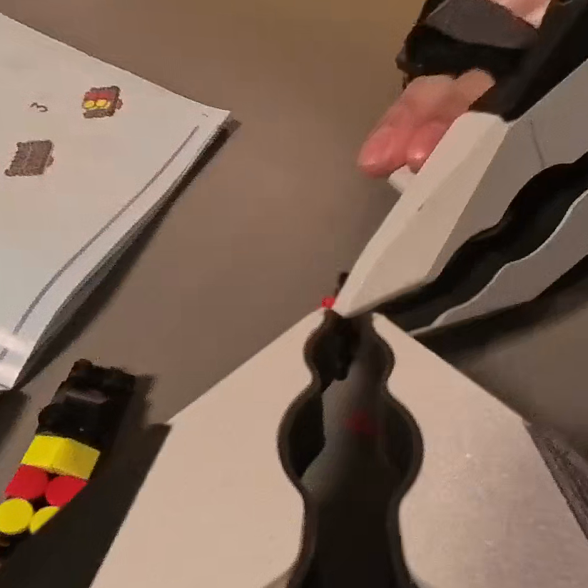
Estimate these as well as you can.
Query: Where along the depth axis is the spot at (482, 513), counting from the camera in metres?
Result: 0.073 m
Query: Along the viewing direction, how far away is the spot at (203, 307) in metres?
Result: 0.191 m
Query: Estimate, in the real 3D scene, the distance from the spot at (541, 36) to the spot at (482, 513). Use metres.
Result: 0.126 m
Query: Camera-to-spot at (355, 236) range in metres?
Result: 0.222 m
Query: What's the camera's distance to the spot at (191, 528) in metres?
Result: 0.075 m
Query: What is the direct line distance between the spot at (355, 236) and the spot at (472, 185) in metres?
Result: 0.078 m
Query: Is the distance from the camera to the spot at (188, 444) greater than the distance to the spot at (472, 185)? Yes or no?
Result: no
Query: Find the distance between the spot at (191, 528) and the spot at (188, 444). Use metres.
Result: 0.018 m
